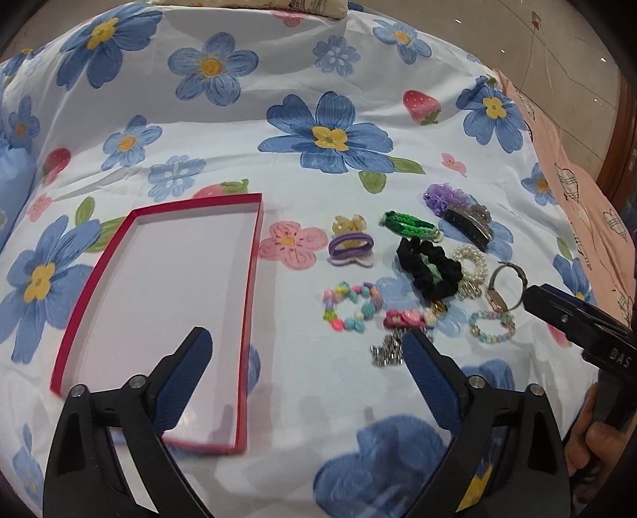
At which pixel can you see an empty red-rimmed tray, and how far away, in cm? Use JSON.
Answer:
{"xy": [255, 239], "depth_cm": 25.1}

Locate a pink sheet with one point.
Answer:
(589, 199)

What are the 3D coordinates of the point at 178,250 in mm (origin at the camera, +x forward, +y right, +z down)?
(272, -157, -15)

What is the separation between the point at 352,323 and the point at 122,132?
554 mm

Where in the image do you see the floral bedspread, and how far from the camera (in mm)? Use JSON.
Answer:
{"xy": [279, 80], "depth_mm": 403}

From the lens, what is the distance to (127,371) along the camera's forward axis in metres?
0.166

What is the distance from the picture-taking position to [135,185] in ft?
1.125

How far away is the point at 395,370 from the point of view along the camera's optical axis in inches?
7.31

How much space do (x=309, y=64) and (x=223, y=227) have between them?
40.7 centimetres

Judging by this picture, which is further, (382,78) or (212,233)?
(382,78)

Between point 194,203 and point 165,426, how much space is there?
0.982ft

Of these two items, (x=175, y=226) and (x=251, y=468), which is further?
(x=175, y=226)

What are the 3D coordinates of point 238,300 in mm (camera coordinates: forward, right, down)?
(226, -65, 36)

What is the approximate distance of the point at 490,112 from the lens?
1.455 feet

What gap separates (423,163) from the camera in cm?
45.5

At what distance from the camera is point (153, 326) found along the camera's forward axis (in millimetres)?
203

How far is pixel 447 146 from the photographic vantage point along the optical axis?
19.69 inches

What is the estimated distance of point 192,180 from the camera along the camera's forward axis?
14.17 inches

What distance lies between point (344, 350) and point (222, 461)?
132 millimetres

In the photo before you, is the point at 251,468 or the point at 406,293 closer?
the point at 251,468
